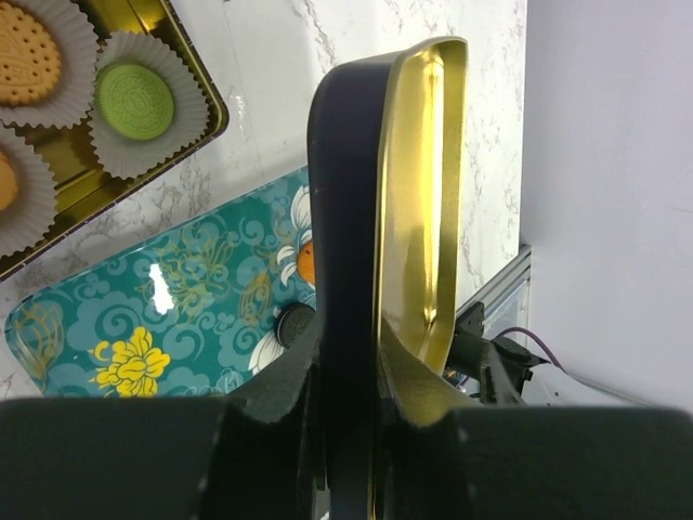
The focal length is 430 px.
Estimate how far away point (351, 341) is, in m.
0.098
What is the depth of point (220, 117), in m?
0.268
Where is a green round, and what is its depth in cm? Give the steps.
Pixel: (135, 103)
Edges: (110, 124), (158, 76)
Size in the image = √((158 − 110)² + (124 − 76)²) = 68 px
Actual size ≈ 4.3 cm
Distance = focal length × actual size ÷ size in the image = 430 × 4.3 ÷ 68 = 27.2 cm
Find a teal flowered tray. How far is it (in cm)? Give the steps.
Pixel: (171, 316)
Edges: (38, 385), (295, 266)
Size in the image = √((295 − 38)² + (385 − 266)²) = 283 px
Actual size ≈ 21.0 cm
Distance = focal length × actual size ÷ size in the image = 430 × 21.0 ÷ 283 = 31.9 cm
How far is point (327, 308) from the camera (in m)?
0.098
